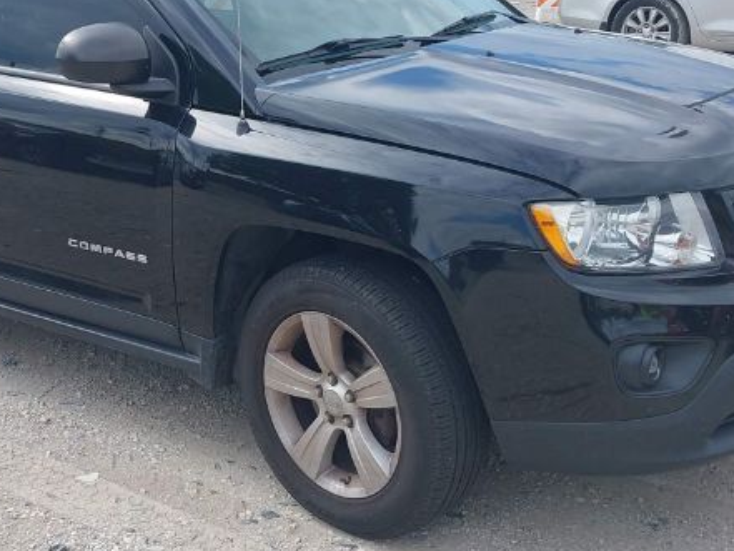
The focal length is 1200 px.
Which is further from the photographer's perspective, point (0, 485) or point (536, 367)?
point (0, 485)

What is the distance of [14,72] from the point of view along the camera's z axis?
13.4 ft

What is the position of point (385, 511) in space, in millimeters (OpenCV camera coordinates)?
(49, 668, 3453)

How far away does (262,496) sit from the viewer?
3.89m

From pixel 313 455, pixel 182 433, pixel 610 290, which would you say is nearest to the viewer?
pixel 610 290

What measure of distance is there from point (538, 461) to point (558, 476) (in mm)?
786

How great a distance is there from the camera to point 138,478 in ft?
13.2

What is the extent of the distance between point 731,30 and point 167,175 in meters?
8.16

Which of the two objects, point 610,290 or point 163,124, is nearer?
point 610,290

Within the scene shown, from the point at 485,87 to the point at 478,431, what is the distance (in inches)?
38.7

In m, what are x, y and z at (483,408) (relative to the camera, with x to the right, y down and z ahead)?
(0.31, 0.36, 3.35)

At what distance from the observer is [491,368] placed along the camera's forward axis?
3.17 metres

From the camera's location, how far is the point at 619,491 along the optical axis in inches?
153

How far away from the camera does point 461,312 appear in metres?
3.16

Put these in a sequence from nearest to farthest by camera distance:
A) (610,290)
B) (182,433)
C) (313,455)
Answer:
(610,290) < (313,455) < (182,433)

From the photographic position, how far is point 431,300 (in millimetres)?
3317

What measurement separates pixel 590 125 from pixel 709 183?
34cm

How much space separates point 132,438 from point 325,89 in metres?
1.56

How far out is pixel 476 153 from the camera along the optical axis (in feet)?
10.3

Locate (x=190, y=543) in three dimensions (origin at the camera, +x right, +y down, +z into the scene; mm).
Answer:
(-532, 807, 3621)

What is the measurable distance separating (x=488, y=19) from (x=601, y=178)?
5.42 feet

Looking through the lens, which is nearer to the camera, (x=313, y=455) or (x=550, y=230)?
(x=550, y=230)

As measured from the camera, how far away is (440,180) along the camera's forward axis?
3.15m
